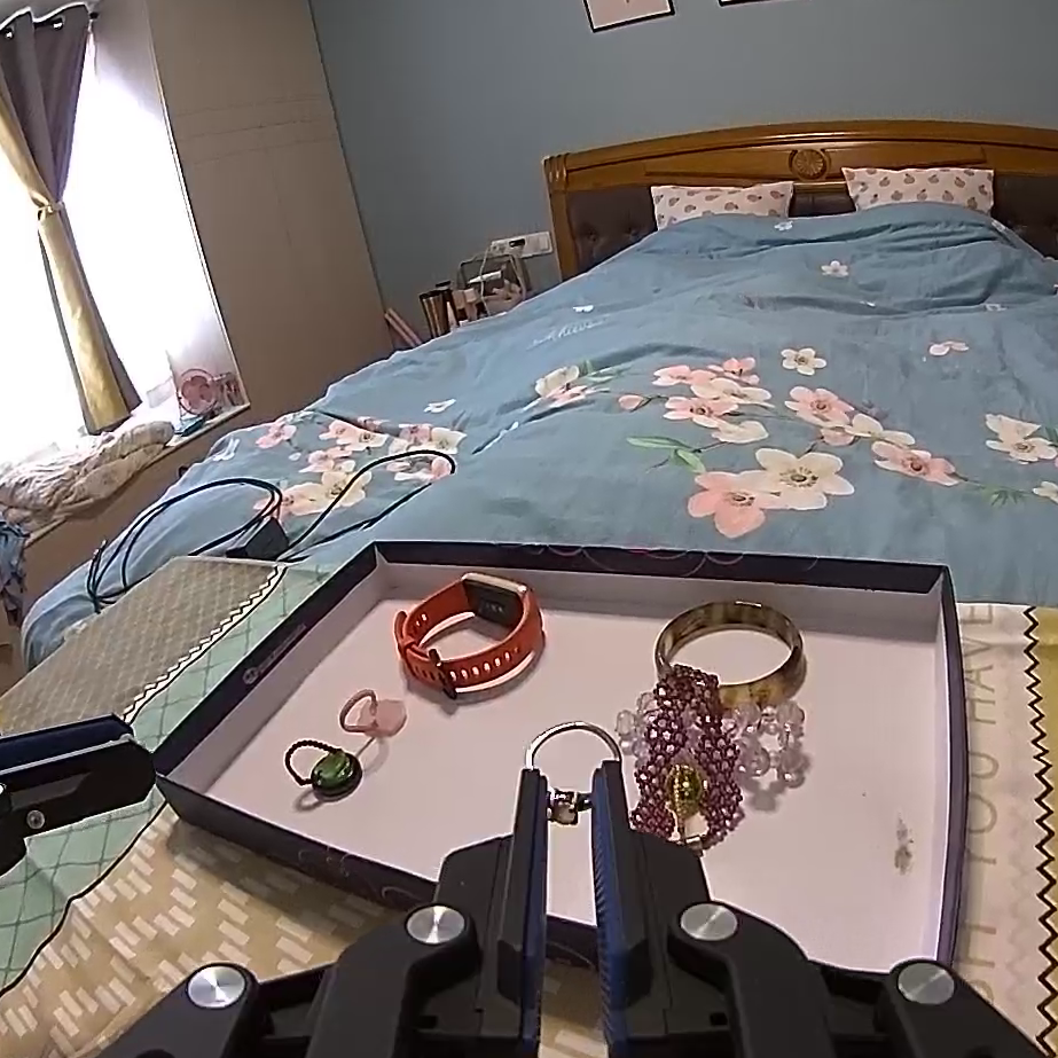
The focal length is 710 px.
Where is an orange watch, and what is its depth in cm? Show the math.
Pixel: (499, 602)
Edge pixels: (407, 671), (535, 598)
Apparent span = √((535 − 407)² + (671 − 598)²) = 147 px
True span ≈ 6.6 cm
Distance = focal length × true span / apparent span = 710 × 6.6 / 147 = 31.9 cm
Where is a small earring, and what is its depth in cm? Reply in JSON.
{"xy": [384, 715], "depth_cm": 29.3}
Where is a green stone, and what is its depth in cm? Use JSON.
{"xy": [339, 773], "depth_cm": 26.8}
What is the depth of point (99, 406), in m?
2.04
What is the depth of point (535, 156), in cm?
212.4
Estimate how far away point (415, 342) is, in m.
2.79
